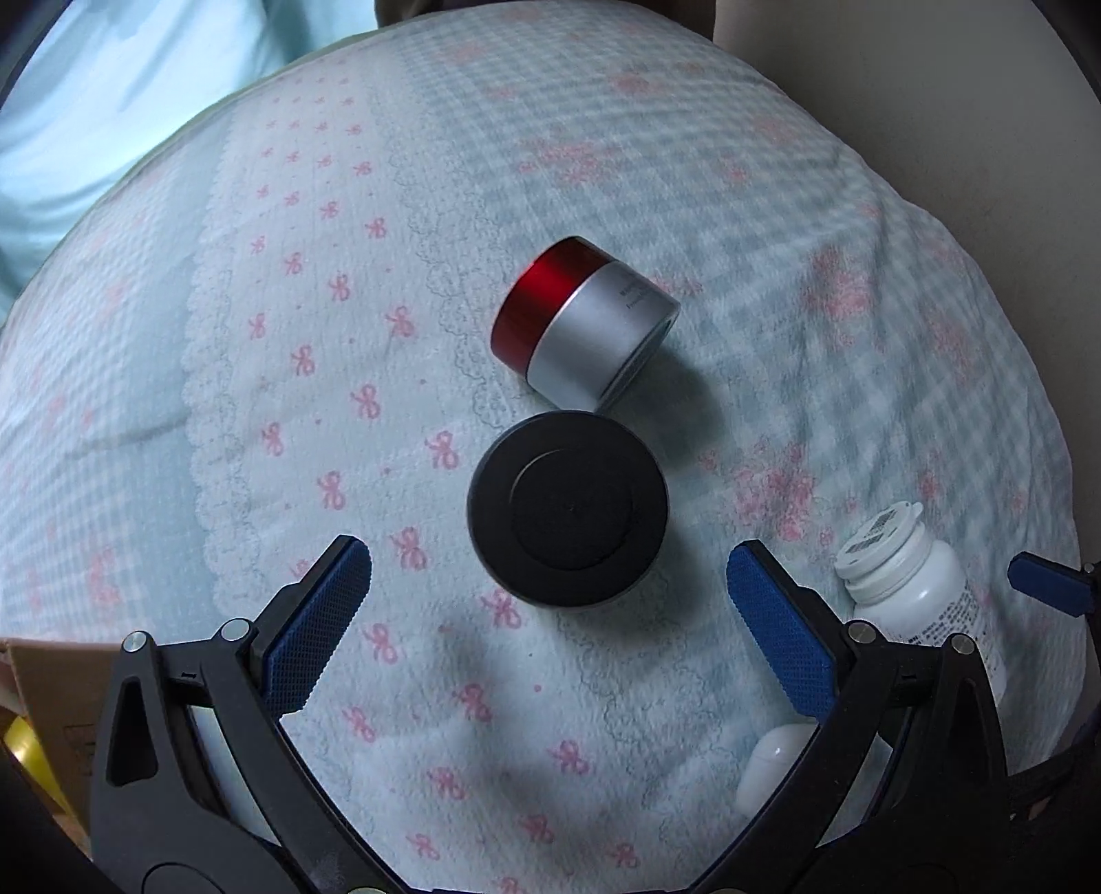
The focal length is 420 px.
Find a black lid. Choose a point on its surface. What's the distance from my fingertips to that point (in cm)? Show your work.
Where the fingertips would meet: pixel (549, 531), depth ≈ 13.1 cm
Black lid: pixel (568, 504), depth ≈ 10.0 cm
Forward = object depth - fingertip depth = 10.0 - 13.1 = -3.1 cm
Right of the fingertips ≈ 0.5 cm
Down from the fingertips ≈ -1.5 cm
Total distance = sqrt(forward^2 + right^2 + down^2) = sqrt((-3.1)^2 + 0.5^2 + (-1.5)^2) = 3.5 cm
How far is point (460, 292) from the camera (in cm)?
17.1
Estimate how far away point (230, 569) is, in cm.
13.5
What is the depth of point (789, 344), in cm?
15.8
